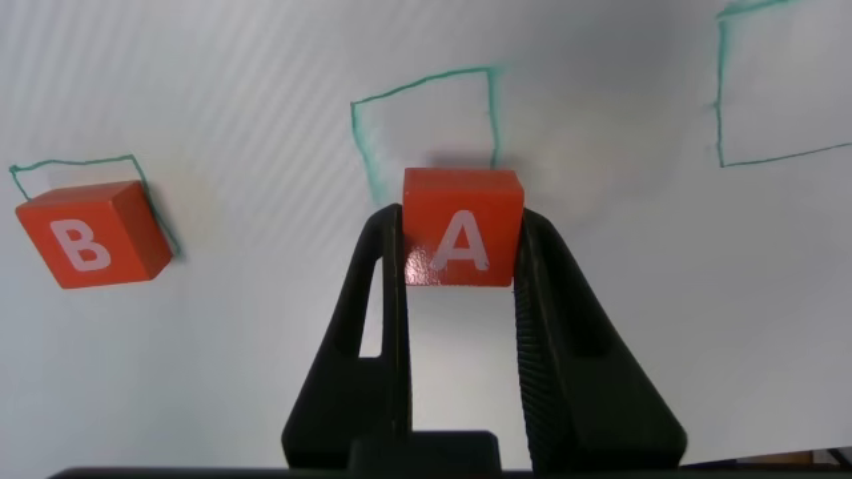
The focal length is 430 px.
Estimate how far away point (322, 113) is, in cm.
12.8
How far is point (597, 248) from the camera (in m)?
0.152
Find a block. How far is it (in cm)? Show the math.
Location: (89, 224)
Opposite edges: (88, 185), (99, 283)
Apparent size = √((99 − 88)² + (283 − 185)²) = 99 px
Actual size ≈ 3.1 cm
Distance = focal length × actual size ÷ apparent size = 430 × 3.1 ÷ 99 = 13.5 cm
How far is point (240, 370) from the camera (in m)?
0.174
